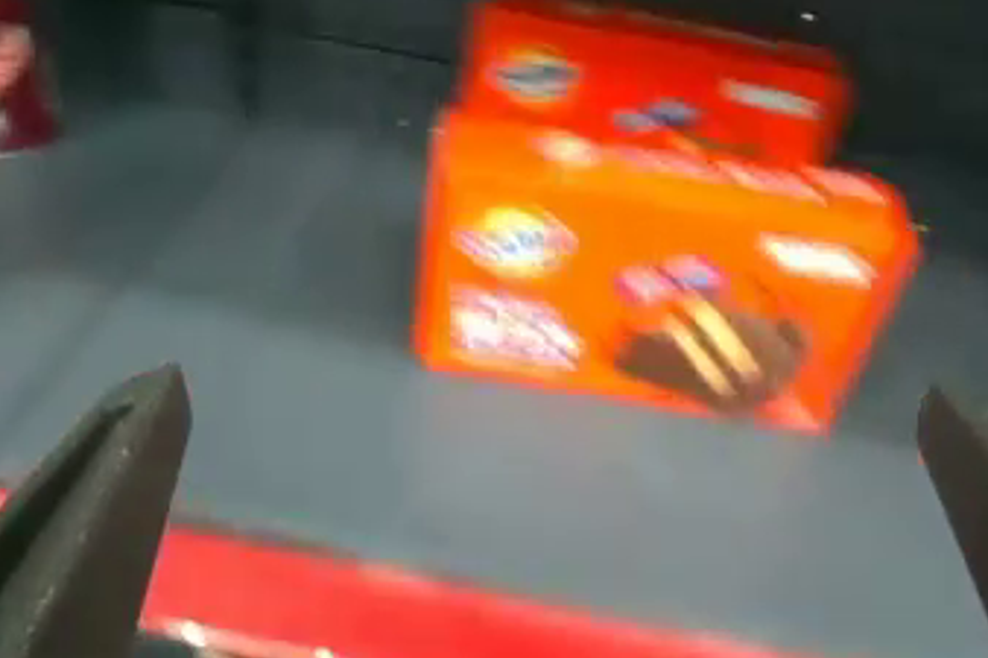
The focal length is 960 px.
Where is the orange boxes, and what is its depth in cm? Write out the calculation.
Pixel: (659, 273)
Opposite edges: (426, 236), (887, 311)
Span in the image = √((887 − 426)² + (311 − 236)²) = 467 px
Real span ≈ 16.5 cm
Distance from the camera = focal length × real span / span in the image = 960 × 16.5 / 467 = 33.9 cm
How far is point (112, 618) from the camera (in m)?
0.10
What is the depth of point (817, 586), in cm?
33.0
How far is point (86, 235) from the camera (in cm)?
43.0
